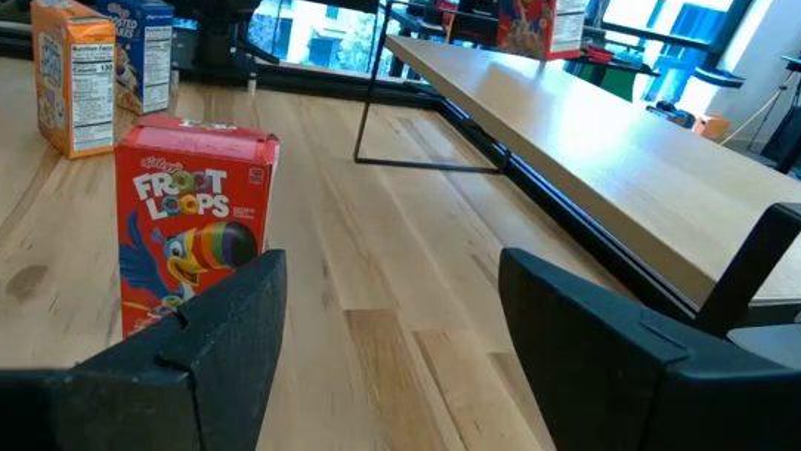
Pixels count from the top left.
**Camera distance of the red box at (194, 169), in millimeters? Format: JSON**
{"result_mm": 227}

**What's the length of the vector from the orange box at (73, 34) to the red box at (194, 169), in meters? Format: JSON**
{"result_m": 0.244}

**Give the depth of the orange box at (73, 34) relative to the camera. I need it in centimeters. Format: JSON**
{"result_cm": 38.2}

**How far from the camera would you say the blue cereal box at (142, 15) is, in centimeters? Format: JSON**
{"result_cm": 50.0}

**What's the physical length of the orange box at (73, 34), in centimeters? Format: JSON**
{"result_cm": 13.5}

